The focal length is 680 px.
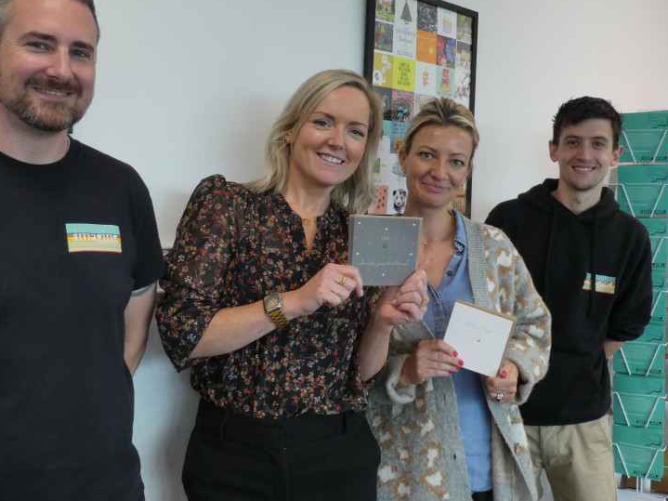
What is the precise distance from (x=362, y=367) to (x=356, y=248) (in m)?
0.37

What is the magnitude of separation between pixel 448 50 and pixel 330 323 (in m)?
1.42

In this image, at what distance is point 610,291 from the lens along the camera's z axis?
2520 mm

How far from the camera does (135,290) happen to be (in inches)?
57.9

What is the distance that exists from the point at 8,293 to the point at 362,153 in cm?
91

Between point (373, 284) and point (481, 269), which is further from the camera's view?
point (481, 269)

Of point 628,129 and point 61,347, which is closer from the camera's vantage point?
point 61,347

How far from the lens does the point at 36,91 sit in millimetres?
1207

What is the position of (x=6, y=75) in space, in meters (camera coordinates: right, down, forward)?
(-0.58, -0.31, 1.20)

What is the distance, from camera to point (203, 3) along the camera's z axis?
1.88 metres

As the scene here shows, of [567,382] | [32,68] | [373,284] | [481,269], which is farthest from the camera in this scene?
[567,382]

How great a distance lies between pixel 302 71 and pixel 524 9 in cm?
135

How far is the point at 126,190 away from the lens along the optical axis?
1413mm

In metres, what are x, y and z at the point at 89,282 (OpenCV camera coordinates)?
(-0.46, 0.06, 1.28)

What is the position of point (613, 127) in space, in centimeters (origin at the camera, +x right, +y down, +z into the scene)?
(107, -47, 258)

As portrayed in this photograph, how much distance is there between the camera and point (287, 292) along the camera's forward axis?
1.54 metres

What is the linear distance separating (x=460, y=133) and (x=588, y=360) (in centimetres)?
108

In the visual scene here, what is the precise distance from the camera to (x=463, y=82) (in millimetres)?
2676

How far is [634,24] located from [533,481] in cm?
284

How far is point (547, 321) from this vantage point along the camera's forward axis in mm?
2034

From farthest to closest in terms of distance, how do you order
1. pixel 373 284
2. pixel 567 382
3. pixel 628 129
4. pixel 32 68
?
pixel 628 129
pixel 567 382
pixel 373 284
pixel 32 68

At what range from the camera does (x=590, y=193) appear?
100 inches

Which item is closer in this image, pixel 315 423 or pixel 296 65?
pixel 315 423
